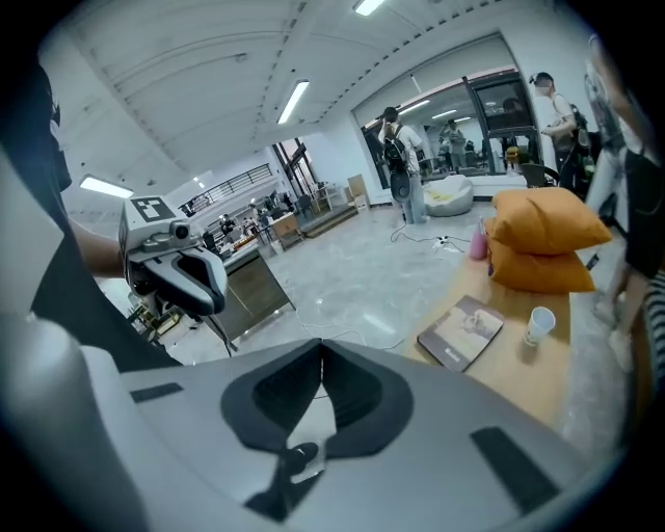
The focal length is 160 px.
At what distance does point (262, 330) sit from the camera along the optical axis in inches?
59.46

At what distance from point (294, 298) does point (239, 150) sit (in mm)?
4030

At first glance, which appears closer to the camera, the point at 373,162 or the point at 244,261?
the point at 244,261

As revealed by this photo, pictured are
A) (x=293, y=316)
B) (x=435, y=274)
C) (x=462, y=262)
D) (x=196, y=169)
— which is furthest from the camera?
(x=196, y=169)

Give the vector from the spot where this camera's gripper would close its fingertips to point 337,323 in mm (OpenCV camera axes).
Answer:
(104, 410, 1125)

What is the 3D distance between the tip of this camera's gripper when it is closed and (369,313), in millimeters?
1180

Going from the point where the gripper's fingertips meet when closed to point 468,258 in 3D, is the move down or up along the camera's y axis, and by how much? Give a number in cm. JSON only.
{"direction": "up", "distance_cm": 9.3}

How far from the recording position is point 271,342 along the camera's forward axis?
1.32m

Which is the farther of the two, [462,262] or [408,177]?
[408,177]

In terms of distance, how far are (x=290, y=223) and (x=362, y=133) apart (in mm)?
2944

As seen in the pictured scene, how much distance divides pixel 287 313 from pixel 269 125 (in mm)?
3867

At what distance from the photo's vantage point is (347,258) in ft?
7.08

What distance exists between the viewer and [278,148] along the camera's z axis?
4.62 meters

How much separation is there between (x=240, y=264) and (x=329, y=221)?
10.014 feet

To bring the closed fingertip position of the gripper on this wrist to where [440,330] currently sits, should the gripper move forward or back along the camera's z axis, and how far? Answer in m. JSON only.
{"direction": "forward", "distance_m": 0.275}

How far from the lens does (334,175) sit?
14.600 feet

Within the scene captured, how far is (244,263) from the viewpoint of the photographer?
4.226ft

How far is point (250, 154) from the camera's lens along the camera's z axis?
4.51 metres

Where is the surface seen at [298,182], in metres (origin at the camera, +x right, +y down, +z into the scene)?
(-0.923, -2.942, 5.047)

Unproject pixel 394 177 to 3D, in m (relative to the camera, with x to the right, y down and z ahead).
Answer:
(0.913, -1.187, 1.816)

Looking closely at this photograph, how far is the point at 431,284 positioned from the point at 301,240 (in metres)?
3.36

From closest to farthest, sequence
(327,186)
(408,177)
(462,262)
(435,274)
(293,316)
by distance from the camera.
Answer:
(462,262) → (435,274) → (293,316) → (408,177) → (327,186)

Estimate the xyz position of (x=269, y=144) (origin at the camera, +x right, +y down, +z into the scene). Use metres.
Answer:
(-1.464, -3.215, 3.404)

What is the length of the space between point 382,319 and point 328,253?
1.68m

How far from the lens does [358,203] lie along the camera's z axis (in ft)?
13.35

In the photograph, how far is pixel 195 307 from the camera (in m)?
0.13

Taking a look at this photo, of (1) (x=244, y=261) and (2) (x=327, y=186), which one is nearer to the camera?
(1) (x=244, y=261)
